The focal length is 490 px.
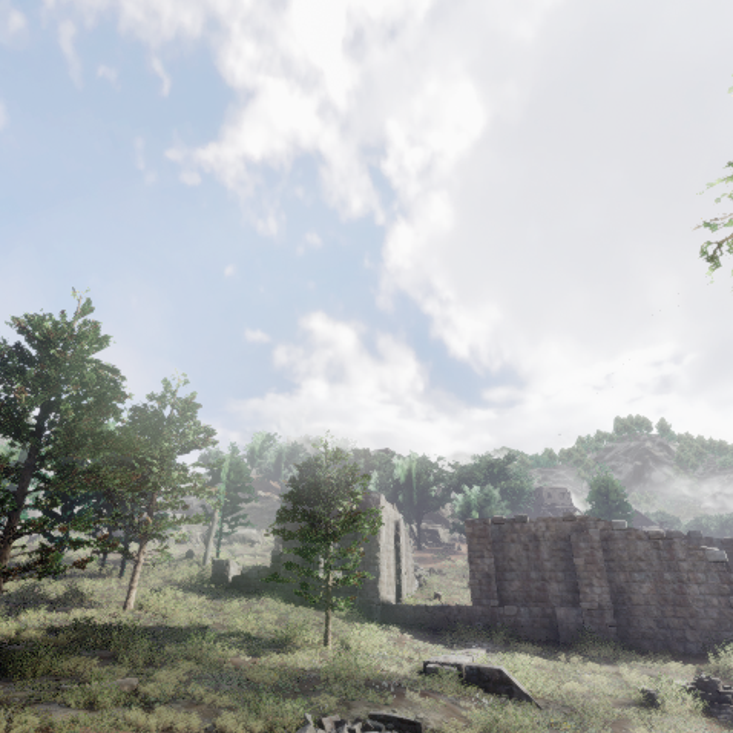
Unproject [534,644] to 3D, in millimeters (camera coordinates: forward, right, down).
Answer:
(22939, 7671, 13074)

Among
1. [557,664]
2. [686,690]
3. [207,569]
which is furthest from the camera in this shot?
[207,569]

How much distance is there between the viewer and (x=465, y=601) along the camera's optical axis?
108 ft

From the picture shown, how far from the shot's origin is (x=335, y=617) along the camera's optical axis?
24113 mm

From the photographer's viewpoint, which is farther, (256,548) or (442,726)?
(256,548)

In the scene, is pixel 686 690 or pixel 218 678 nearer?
pixel 218 678

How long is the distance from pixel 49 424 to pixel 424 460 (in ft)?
193

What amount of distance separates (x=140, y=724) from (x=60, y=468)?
344 inches

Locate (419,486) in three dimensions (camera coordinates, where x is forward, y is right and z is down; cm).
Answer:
(6765, 694, 1703)

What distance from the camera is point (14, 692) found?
32.7 feet

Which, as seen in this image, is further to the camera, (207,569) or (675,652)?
(207,569)

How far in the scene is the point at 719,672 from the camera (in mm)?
19216

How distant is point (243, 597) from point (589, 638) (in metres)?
16.4

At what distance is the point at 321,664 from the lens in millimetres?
15177

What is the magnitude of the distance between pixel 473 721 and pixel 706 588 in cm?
1642

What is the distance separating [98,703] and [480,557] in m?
20.2

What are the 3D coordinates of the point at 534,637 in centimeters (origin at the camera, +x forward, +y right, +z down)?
(2392, 799, 1325)

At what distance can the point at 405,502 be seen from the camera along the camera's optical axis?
6438 centimetres

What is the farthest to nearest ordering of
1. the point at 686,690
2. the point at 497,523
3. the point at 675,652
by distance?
the point at 497,523 > the point at 675,652 > the point at 686,690

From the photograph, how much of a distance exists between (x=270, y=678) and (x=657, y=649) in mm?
18265

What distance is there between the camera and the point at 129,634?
576 inches

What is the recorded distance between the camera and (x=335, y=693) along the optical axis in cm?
1241

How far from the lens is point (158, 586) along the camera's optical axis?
92.2ft
